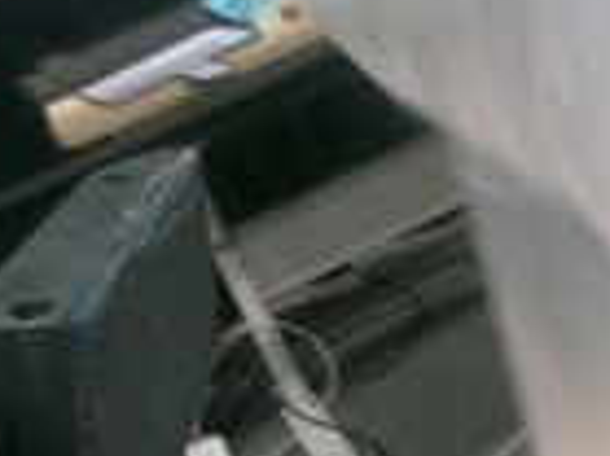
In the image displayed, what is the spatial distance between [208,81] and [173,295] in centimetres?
97.9

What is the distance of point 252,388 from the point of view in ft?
5.64

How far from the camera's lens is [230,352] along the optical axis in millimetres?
1684

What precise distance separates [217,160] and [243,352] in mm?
350

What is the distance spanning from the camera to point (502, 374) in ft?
5.36

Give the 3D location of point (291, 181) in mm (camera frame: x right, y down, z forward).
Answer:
(-17, -77, 1634)

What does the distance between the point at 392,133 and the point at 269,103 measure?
2.319ft

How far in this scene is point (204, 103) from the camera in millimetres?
999

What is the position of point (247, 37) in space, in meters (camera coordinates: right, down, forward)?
(-0.063, -0.225, 1.160)

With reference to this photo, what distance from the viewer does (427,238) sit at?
207.2 centimetres

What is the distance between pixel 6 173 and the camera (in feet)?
5.54

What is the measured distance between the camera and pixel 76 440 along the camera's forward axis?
0.265 ft

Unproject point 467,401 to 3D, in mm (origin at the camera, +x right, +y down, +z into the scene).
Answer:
(281, 299, 1605)

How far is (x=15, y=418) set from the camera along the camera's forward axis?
0.08 meters

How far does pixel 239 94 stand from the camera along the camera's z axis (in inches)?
38.98

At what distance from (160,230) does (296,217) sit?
5.089 ft

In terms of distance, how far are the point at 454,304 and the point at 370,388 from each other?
0.27 meters

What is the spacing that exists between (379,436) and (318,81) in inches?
31.24
